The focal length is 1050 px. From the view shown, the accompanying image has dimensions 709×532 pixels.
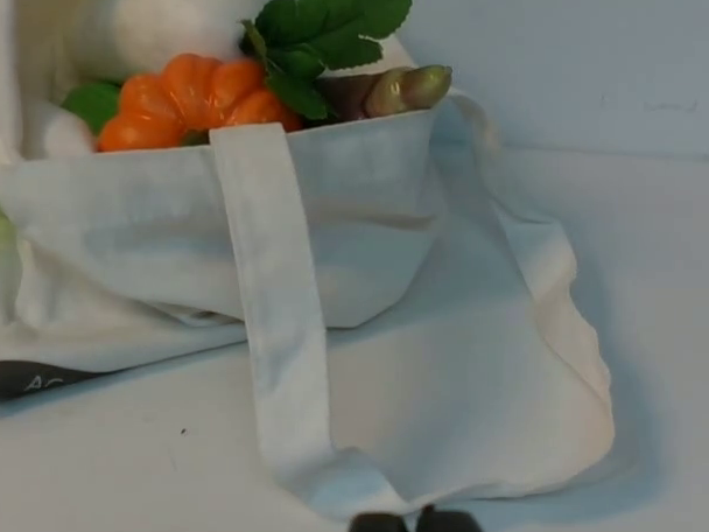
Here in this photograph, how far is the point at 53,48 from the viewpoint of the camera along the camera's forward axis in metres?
0.44

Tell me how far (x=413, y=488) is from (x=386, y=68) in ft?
0.63

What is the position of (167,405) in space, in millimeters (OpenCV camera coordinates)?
(-65, 48, 364)

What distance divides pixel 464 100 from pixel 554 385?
19.0cm

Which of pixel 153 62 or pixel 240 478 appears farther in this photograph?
pixel 153 62

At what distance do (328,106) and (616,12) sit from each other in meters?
0.18

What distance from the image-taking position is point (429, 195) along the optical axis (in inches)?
16.66

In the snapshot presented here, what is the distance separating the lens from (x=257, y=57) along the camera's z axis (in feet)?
1.38

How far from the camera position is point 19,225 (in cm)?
36.5

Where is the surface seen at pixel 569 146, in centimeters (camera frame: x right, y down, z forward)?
(11.4, -6.3, 56.5)

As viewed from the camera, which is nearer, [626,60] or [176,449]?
[176,449]

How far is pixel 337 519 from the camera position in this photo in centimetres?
32.5

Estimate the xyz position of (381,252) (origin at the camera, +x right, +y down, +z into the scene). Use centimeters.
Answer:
(1.1, -0.5, 40.8)

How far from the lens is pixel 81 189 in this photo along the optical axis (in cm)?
35.7

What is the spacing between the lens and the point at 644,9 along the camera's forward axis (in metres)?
0.52

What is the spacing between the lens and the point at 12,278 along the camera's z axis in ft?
1.29

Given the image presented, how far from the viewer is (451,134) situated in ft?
1.76

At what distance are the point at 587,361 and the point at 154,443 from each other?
0.527ft

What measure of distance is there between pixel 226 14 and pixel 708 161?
0.27 m

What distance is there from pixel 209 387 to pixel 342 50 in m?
0.15
